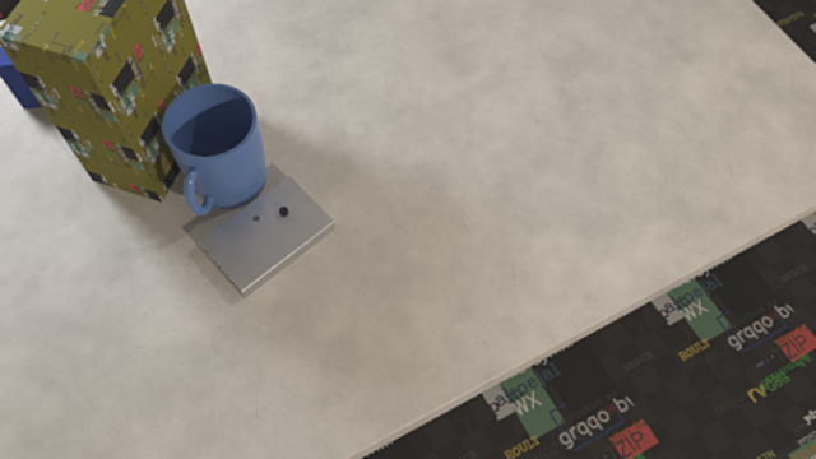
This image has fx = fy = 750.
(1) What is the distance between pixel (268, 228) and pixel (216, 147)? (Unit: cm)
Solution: 12
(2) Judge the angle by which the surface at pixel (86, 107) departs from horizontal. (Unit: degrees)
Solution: 90
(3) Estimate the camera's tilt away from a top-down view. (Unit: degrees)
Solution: 28
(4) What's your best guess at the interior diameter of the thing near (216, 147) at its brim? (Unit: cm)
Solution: 8
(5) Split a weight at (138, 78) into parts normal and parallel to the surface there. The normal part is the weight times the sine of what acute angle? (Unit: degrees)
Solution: 0
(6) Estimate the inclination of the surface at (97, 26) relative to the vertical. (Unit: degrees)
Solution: 89
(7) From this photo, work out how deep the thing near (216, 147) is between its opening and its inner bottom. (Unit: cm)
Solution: 10
